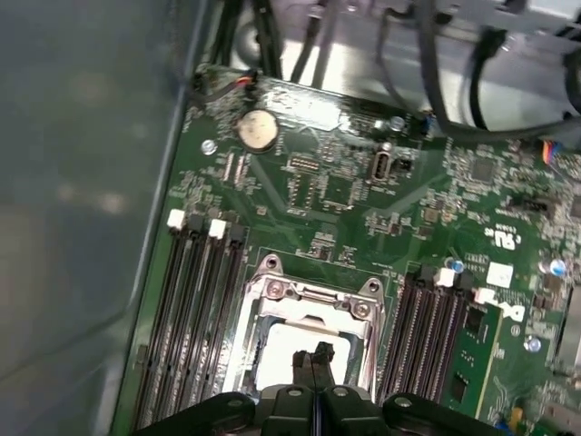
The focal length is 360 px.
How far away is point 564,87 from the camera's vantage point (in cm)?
20.9

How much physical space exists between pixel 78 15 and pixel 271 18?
128 mm

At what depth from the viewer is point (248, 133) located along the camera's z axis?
187 mm

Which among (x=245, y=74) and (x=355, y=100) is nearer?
(x=245, y=74)

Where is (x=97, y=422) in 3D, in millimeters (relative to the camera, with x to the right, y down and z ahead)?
(-99, 103, 184)

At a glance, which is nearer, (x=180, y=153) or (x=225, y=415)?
(x=225, y=415)

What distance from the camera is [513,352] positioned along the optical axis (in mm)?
196

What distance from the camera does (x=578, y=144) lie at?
20.9 centimetres

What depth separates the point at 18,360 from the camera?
10.5cm

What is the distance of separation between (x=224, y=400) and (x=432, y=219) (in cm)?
14.2

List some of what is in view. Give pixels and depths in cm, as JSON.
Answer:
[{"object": "cpu", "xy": [284, 353], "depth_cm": 18.4}, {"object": "motherboard", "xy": [336, 191], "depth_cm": 19.4}]

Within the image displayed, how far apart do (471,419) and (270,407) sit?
0.054 meters

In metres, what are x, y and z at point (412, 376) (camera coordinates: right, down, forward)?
(0.066, 0.082, 0.191)

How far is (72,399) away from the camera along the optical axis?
0.483ft

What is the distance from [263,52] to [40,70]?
0.137m

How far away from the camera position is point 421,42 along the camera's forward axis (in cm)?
13.3

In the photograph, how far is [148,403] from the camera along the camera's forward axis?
0.190 m

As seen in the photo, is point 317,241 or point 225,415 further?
point 317,241
